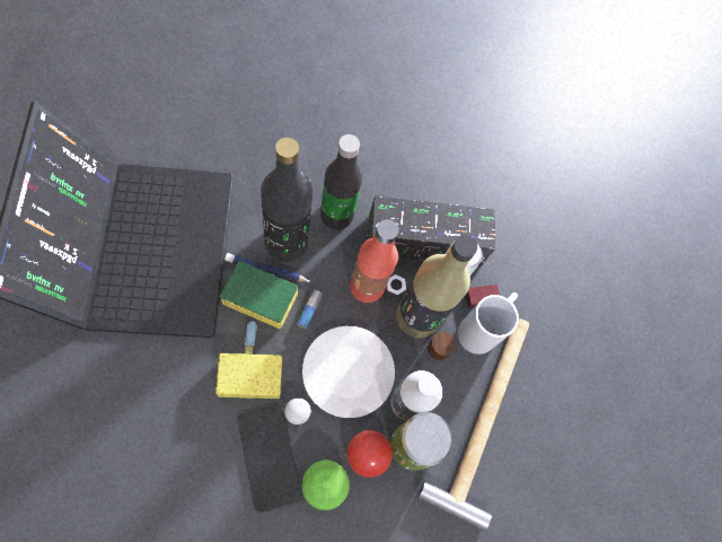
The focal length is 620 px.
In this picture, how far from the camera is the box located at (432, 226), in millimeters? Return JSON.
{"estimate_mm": 1034}
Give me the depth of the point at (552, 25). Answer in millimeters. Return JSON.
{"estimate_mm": 1335}
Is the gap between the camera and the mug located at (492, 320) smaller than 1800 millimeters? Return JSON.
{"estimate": true}
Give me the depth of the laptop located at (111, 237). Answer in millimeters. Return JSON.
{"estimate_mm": 1033}
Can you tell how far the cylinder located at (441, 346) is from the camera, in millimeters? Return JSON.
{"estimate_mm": 1009}
